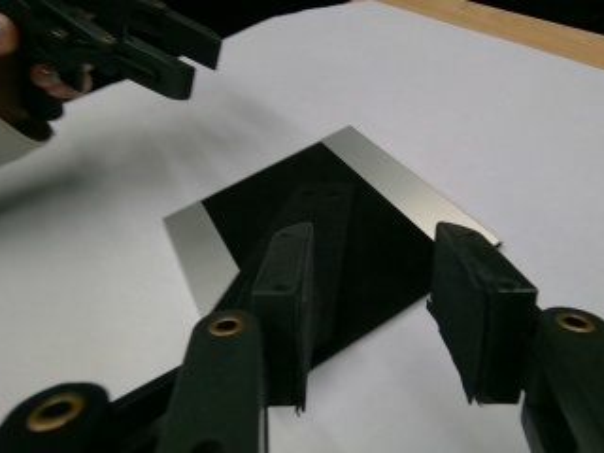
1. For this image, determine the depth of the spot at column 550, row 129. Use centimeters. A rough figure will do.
28 cm.
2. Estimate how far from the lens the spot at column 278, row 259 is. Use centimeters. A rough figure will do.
9 cm.
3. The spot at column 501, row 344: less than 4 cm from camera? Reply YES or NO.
NO.
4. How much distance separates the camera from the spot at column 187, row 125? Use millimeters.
389 mm.
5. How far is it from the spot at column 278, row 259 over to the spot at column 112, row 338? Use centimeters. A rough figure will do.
20 cm.
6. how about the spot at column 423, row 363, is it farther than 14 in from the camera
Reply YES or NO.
NO.
